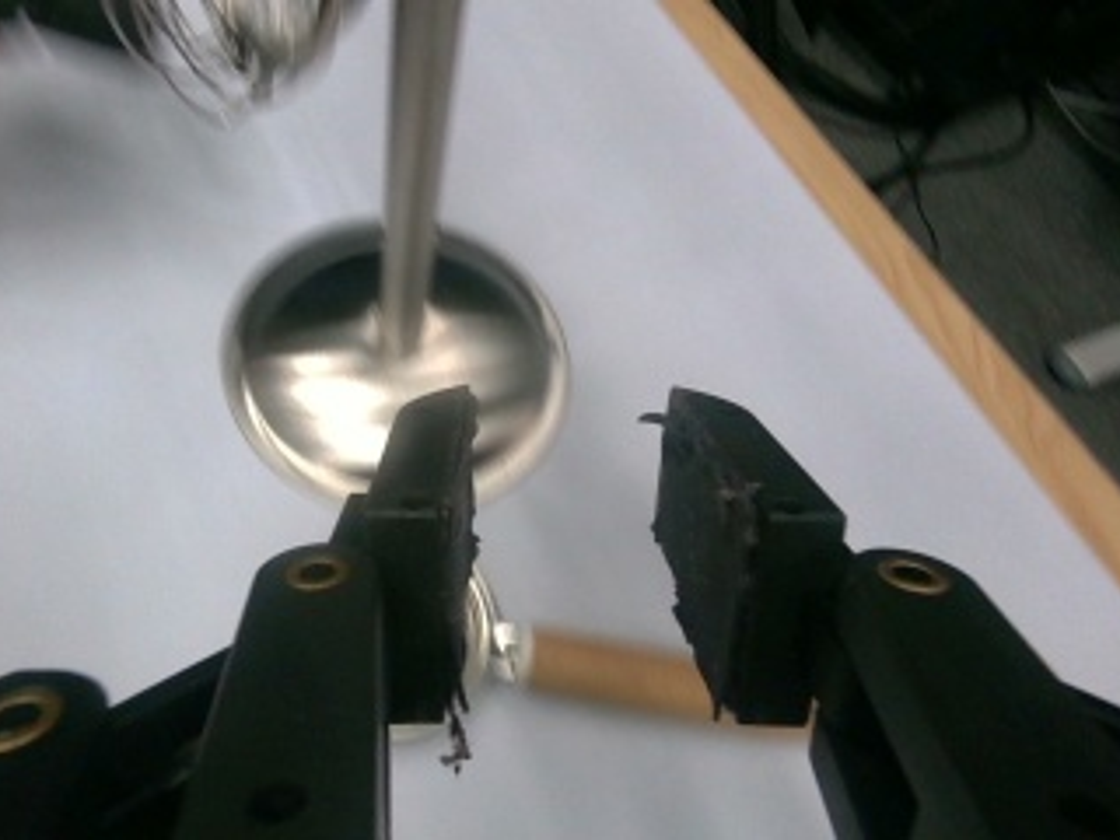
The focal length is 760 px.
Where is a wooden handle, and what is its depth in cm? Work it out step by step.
Pixel: (589, 670)
Edges: (615, 706), (627, 644)
Apparent size = sqrt((627 - 615)^2 + (706 - 644)^2) = 63 px
Physical size: about 2.1 cm
Depth = focal length * physical size / apparent size = 760 * 2.1 / 63 = 25.3 cm
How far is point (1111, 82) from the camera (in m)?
1.678
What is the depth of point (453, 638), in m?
0.079
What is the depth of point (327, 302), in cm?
33.4
